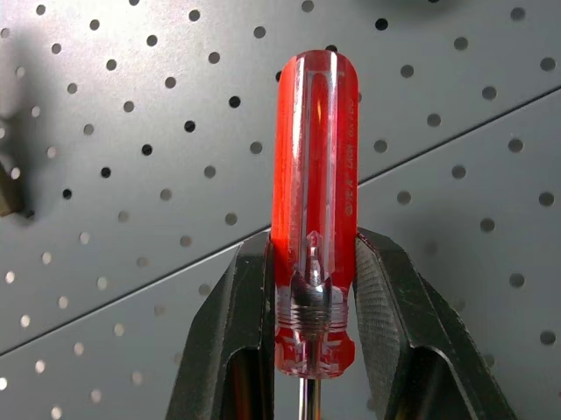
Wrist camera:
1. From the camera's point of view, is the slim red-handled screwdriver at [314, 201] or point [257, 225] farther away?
point [257, 225]
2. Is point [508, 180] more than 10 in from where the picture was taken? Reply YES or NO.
NO
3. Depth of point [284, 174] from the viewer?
about 3.9 in
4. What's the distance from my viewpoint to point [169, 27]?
about 6.9 in
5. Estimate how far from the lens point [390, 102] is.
about 6.0 in
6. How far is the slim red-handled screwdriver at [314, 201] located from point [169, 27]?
about 5.5 in
